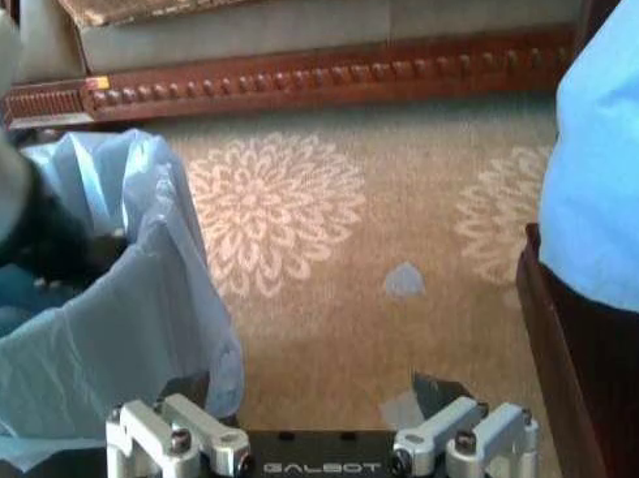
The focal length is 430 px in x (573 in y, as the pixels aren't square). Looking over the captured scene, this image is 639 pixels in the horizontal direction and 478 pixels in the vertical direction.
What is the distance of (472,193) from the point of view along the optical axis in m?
0.763

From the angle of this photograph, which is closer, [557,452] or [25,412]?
[25,412]

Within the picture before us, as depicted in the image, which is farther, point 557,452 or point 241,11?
point 241,11

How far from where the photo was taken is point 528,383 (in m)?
0.507

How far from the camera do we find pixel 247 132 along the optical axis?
102.5 centimetres

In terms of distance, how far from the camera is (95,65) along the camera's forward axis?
0.917 meters

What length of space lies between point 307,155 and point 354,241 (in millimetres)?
265

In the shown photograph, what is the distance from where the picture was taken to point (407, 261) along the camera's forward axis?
66.5 centimetres

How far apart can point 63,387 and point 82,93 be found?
0.845m

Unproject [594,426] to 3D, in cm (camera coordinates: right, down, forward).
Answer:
(23.2, 12.0, 37.7)

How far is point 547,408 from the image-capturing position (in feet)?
1.579

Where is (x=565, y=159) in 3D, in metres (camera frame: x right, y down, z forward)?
(0.098, -0.024, 0.178)

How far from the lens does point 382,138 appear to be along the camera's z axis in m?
0.927

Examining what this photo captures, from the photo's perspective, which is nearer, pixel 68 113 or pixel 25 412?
pixel 25 412

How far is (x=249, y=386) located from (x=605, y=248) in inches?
17.24

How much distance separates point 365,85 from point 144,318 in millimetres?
669

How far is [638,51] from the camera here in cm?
14.2
